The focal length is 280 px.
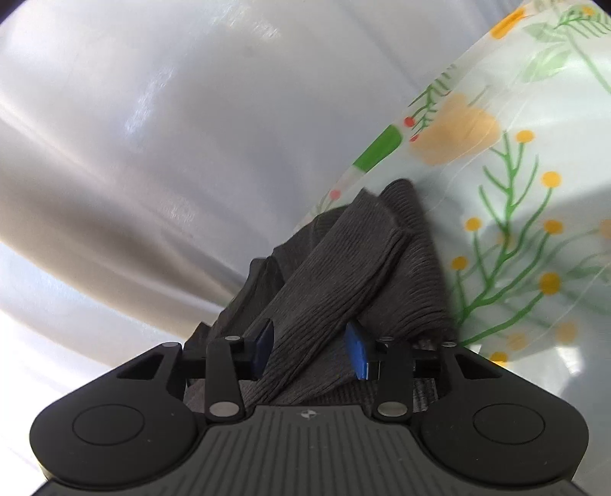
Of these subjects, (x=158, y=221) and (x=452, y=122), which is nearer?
(x=452, y=122)

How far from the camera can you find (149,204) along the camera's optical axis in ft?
0.968

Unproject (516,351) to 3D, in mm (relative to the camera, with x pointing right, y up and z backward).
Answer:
(92, -41, -97)

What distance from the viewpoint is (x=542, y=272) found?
0.333 feet

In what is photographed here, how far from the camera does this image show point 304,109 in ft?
0.934

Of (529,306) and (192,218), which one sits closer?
(529,306)

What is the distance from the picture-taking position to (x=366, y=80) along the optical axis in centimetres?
27.7

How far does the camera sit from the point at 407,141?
222 millimetres

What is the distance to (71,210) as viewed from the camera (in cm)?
25.9

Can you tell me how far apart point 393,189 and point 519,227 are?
0.090 meters

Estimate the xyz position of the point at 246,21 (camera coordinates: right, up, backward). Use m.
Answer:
(-0.066, 0.245, -0.210)

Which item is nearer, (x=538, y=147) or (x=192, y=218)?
(x=538, y=147)

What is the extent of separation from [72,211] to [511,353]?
43.3 centimetres

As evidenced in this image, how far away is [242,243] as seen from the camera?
1.178ft

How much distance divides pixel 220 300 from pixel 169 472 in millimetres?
377

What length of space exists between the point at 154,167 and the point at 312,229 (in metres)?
0.193

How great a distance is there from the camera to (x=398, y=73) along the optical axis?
0.910ft

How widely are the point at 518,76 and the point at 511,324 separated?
183 millimetres

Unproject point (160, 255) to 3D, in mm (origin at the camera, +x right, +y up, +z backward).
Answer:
(-198, 5, -337)

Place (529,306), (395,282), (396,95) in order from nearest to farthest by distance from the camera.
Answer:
1. (529,306)
2. (395,282)
3. (396,95)

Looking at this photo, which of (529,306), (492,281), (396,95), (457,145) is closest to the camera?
(529,306)

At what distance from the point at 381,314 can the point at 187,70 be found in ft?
0.952

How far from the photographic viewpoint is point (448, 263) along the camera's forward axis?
14.9 cm
